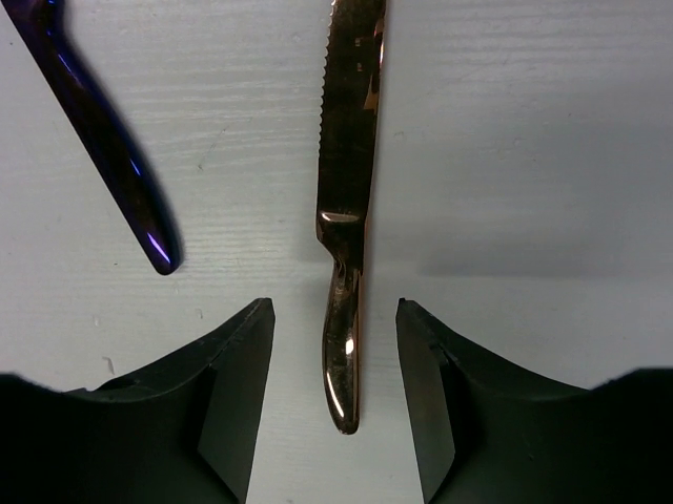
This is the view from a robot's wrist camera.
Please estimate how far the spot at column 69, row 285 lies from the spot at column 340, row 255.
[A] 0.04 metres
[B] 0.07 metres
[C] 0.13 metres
[C] 0.13 metres
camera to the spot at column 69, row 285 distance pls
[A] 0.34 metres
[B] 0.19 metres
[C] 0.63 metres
[B] 0.19 metres
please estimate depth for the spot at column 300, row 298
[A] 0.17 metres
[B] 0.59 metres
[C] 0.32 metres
[A] 0.17 metres
